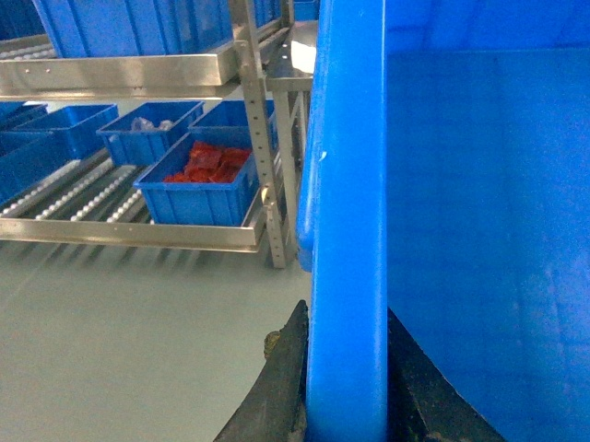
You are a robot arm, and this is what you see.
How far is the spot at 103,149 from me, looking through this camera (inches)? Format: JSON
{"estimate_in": 69.5}
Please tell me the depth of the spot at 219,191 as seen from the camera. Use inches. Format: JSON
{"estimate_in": 45.0}
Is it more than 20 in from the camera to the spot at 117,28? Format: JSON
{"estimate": true}
